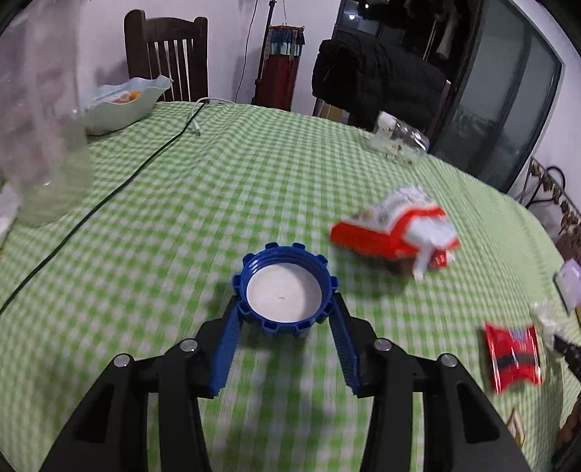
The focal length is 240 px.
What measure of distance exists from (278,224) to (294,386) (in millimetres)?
121

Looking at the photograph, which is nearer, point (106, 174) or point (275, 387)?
point (275, 387)

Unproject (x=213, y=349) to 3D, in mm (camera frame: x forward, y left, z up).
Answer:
(74, 28, -41)

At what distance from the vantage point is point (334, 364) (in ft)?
0.39

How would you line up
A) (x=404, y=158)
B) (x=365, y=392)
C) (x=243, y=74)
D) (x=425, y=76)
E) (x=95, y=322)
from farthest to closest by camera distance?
(x=243, y=74)
(x=425, y=76)
(x=404, y=158)
(x=95, y=322)
(x=365, y=392)

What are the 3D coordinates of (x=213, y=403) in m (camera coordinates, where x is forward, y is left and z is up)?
(0.093, 0.039, -0.085)

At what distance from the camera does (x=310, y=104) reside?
148.0 centimetres

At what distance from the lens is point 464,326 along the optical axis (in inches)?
5.93

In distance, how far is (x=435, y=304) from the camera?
0.531ft

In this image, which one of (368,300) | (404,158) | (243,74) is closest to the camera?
(368,300)

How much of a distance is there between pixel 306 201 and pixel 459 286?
6.81 inches

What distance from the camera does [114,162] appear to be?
209 mm

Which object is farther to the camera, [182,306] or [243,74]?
[243,74]

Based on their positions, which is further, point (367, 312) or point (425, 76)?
point (425, 76)

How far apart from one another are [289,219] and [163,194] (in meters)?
0.12

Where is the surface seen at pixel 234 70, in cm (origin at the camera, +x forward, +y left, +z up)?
(115.4, 33.3, 102.3)

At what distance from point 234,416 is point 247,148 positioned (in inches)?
10.42

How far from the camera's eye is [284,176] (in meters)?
0.24

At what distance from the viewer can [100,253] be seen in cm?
13.3

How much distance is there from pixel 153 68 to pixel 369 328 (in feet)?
2.03

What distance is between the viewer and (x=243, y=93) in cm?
131.3

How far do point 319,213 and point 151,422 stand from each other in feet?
0.66

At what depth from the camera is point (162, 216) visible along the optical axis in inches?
6.67
